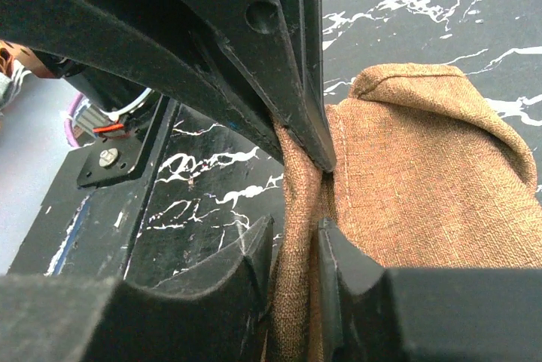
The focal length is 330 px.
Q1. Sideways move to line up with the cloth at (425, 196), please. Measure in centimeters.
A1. 6.3 cm right

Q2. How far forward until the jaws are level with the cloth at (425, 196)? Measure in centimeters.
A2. 1.2 cm

